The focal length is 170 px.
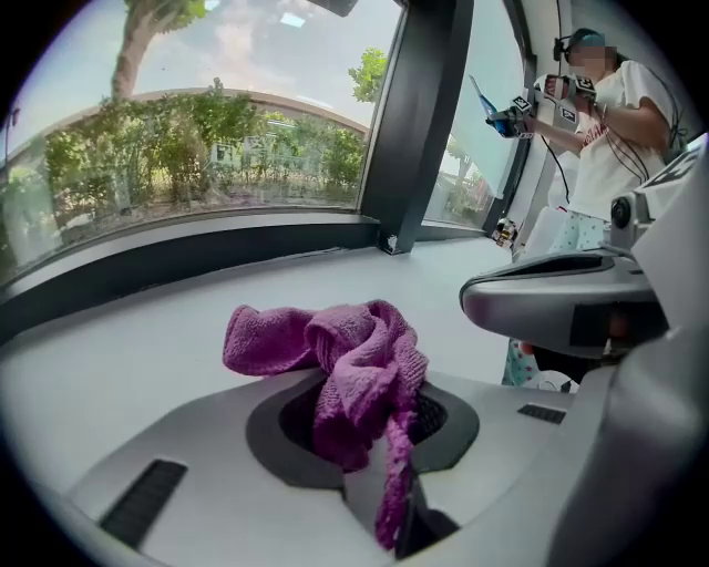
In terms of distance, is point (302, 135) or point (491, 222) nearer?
point (302, 135)

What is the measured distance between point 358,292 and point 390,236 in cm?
15.7

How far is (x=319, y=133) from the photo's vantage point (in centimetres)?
22.8

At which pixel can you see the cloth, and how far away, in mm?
(356, 356), 71 mm

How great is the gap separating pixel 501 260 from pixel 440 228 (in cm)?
43.3

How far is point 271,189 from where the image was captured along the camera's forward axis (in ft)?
0.775

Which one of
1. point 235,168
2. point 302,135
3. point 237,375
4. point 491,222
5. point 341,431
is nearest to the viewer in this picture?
point 341,431

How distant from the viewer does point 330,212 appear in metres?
0.312

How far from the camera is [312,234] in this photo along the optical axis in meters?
0.237

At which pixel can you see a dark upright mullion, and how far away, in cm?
(417,133), 21.1 cm

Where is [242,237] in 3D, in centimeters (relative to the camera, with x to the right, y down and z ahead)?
(-13.7, -5.4, 17.4)

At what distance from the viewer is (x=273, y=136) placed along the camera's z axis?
0.191m

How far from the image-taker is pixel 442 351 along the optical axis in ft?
0.512

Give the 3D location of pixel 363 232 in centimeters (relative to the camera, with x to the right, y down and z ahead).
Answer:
(1.3, -9.4, 30.1)

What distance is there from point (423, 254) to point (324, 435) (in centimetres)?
39.9

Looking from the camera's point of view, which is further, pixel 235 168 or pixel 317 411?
pixel 235 168

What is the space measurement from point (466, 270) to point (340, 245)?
32.3 cm

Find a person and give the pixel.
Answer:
(620, 121)

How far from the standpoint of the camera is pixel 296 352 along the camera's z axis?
0.088 meters

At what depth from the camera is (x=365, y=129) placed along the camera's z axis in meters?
0.266
